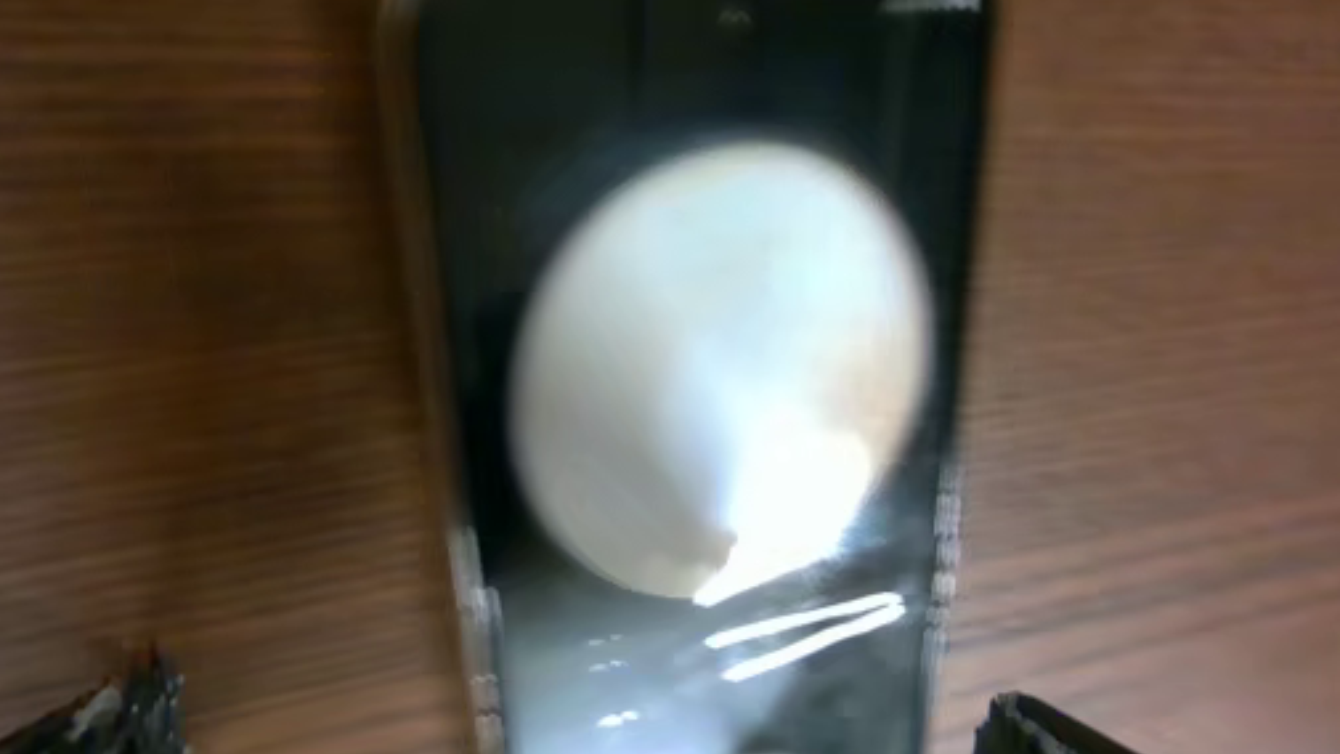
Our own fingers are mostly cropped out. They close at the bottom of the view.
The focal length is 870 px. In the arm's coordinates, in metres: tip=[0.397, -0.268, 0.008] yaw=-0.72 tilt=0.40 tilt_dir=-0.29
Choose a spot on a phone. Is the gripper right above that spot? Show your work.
Phone: at (685, 126)
Where the gripper would land: (545, 674)
Gap right in the picture: about 0.014 m
Gap up in the picture: about 0.064 m
Picture right, in the arm's axes = (cos(yaw), sin(yaw)) = (cos(-0.72), sin(-0.72)) = (0.752, -0.659)
Picture up, in the arm's axes = (-sin(yaw), cos(yaw)) = (0.659, 0.752)
Move = gap right * picture right + gap up * picture up = 0.014 * (0.752, -0.659) + 0.064 * (0.659, 0.752) = (0.053, 0.039) m
Goal = tip + move = (0.397, -0.268) + (0.053, 0.039) = (0.450, -0.229) m
Distance to move = sqrt(0.053^2 + 0.039^2) = 0.066 m
Lined up (within 0.02 m)? 0.066 >= 0.02, so no
